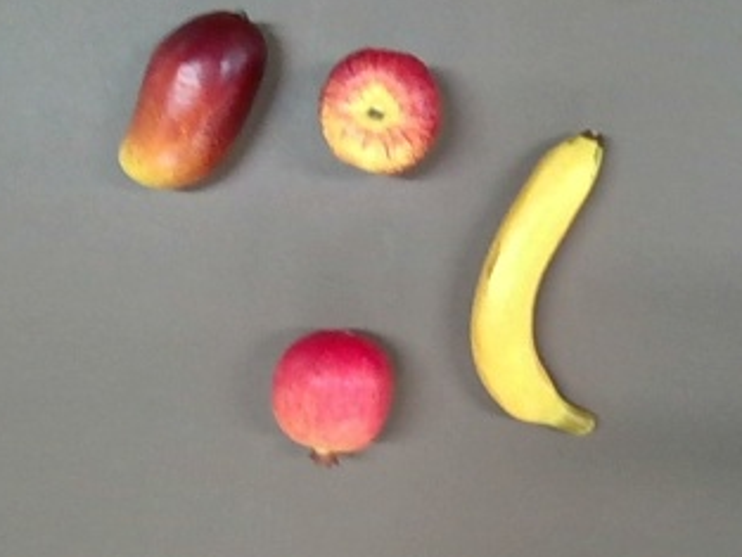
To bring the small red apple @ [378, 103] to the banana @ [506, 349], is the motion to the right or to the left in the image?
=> right
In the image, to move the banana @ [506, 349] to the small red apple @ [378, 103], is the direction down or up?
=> up
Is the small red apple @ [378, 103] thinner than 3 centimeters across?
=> no
